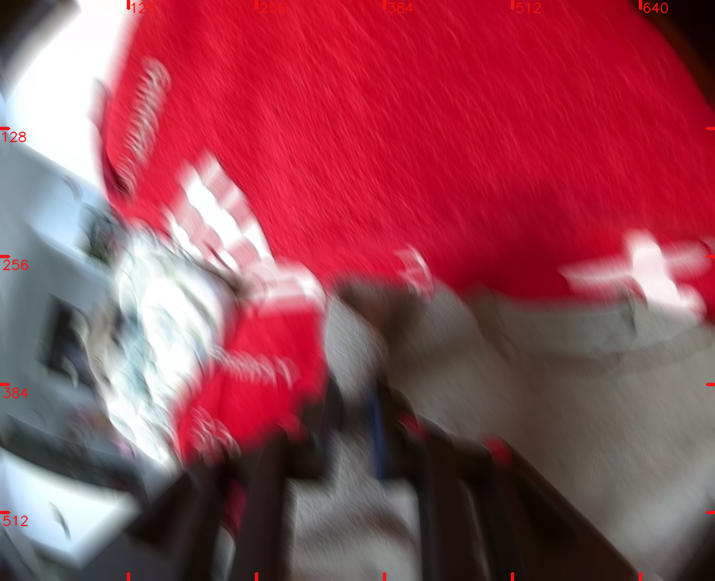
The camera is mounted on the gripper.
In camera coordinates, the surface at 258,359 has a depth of 436 millimeters.
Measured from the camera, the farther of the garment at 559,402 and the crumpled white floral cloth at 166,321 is the crumpled white floral cloth.
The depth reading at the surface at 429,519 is 49 millimeters.
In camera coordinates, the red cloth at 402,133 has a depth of 158 millimeters.
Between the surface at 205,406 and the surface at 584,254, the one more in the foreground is the surface at 584,254.
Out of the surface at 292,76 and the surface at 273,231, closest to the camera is the surface at 292,76.
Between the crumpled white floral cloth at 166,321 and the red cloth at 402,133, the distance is 579 millimeters.
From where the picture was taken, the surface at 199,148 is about 298 millimeters away.
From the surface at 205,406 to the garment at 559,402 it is 555 millimeters.
